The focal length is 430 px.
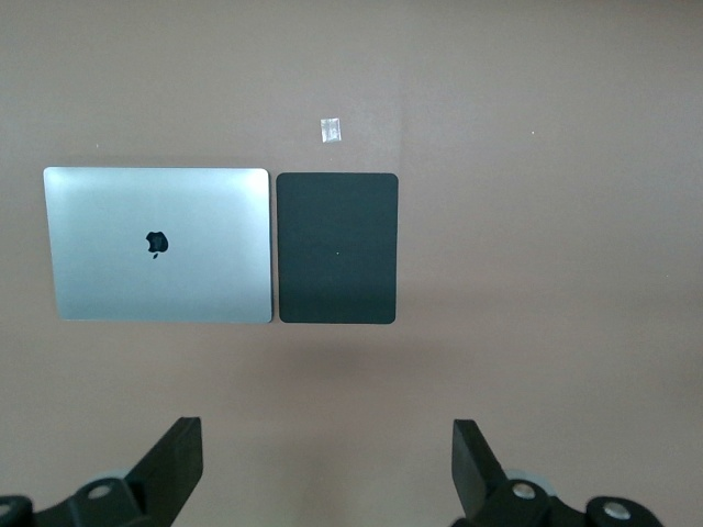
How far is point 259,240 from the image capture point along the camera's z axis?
57.6 centimetres

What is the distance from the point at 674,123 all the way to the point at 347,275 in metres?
0.473

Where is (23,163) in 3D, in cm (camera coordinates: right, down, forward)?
(-44.9, -14.3, 57.2)

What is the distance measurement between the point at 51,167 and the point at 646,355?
866 mm

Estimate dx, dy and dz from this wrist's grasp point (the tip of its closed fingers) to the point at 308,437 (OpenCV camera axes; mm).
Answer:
(-59, 190, 468)

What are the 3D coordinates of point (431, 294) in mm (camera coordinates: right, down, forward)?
(106, 37, 593)

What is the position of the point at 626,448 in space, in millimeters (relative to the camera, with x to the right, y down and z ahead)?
(404, 268, 627)

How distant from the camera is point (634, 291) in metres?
0.588

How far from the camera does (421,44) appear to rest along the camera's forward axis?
1.769 feet

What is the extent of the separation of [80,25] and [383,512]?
2.627ft

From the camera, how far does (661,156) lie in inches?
21.94

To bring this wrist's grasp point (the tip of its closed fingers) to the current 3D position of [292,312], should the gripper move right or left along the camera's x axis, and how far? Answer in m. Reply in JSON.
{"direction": "left", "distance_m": 0.077}

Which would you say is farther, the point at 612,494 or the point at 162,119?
the point at 612,494

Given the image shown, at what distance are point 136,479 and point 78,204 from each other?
0.575 metres

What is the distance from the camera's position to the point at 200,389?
62.2 centimetres

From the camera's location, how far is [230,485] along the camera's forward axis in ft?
2.124

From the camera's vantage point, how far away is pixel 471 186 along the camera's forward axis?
1.864 feet

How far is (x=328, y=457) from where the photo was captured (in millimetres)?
637

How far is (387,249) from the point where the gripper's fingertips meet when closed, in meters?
0.431

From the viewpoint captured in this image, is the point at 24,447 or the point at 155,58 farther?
the point at 24,447

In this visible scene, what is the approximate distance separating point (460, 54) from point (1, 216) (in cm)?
65.8

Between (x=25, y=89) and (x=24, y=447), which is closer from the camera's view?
(x=25, y=89)

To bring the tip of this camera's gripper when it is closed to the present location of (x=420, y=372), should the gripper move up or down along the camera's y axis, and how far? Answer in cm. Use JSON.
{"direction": "down", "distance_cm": 8.8}

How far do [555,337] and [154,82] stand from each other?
25.44 inches

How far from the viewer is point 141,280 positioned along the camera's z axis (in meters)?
0.590
